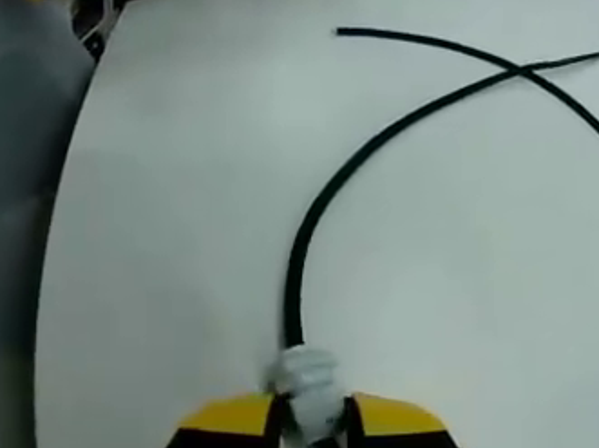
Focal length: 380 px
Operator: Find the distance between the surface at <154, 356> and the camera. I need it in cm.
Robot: 13.4 cm
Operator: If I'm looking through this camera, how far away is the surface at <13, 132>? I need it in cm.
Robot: 21.1 cm
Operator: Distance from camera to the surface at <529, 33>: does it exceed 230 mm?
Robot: yep
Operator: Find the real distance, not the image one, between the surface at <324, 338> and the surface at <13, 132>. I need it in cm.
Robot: 25.1 cm
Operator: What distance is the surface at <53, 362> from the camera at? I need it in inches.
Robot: 5.2 in
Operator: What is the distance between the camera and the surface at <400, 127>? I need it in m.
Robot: 0.206 m
